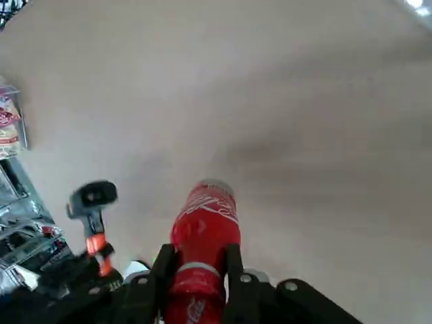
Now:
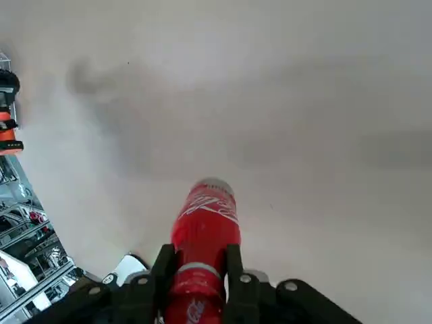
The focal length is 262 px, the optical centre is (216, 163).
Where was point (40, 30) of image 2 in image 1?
[43, 64]
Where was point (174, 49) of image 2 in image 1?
[157, 78]
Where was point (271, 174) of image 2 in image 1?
[248, 180]
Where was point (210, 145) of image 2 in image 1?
[195, 157]
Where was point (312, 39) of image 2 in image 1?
[266, 67]
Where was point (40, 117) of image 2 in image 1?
[47, 139]
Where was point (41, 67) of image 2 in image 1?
[46, 96]
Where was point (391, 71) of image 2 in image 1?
[330, 91]
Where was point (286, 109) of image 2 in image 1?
[253, 124]
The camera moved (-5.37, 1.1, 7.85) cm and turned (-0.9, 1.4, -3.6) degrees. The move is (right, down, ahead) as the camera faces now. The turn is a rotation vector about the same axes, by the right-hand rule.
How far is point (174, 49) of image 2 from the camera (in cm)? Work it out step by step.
In image 1: (157, 78)
Lens distortion: small
Corrected for the turn = (157, 78) rotated by (0.9, -1.4, 3.6) degrees = (156, 69)
Parallax in y = 69 - 49 = 20 px
Pixels from centre = 69 - 163 = -94 px
Depth = (focal length * move down - pixels from centre * move ahead) / parallax = (262 * 1.1 - (-94) * 7.85) / 20 = (288.2 - (-737.9)) / 20 = 1026.1 / 20 = 51.3 cm
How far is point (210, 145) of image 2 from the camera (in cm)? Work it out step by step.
In image 1: (195, 157)
Lens distortion: small
Corrected for the turn = (195, 157) rotated by (0.9, -1.4, 3.6) degrees = (189, 151)
Parallax in x = 189 - 210 = -21 px
Pixels from centre = 189 - 216 = -27 px
Depth = (focal length * move right - pixels from centre * move ahead) / parallax = (262 * (-5.37) - (-27) * 7.85) / (-21) = (-1406.94 - (-211.95)) / (-21) = -1194.99 / (-21) = 56.9 cm
